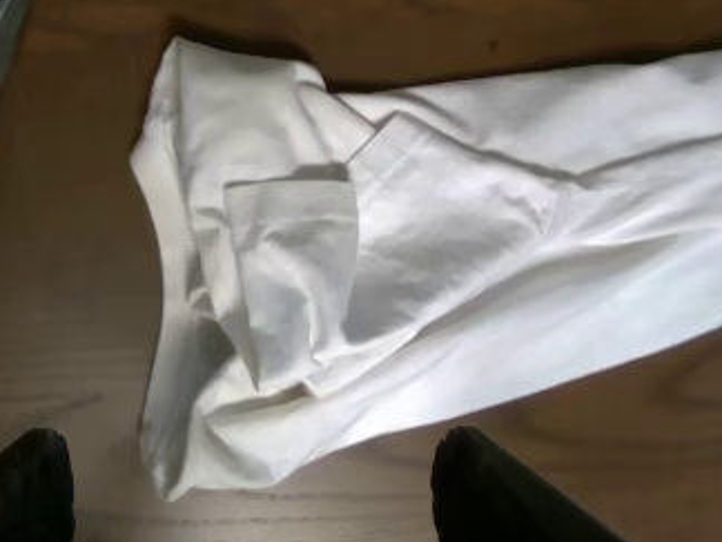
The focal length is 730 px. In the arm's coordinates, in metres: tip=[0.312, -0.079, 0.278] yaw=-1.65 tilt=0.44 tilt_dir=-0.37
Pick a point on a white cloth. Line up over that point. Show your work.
White cloth: pixel (451, 242)
Where the gripper would land: (177, 253)
Gap right in the image ≈ 0.135 m
Gap up in the image ≈ 0.009 m
Image right, in the arm's axes = (cos(yaw), sin(yaw)) = (cos(-1.65), sin(-1.65)) = (-0.079, -0.997)
Image up, in the arm's axes = (-sin(yaw), cos(yaw)) = (0.997, -0.079)
Move = gap right · image right + gap up · image up = 0.135 · (-0.079, -0.997) + 0.009 · (0.997, -0.079) = (-0.002, -0.135) m
Target = tip + move = (0.312, -0.079) + (-0.002, -0.135) = (0.310, -0.214) m
Distance to move = √((-0.002)² + (-0.135)²) = 0.135 m
Already lined up (within 0.02 m)? 0.135 ≥ 0.02, so no
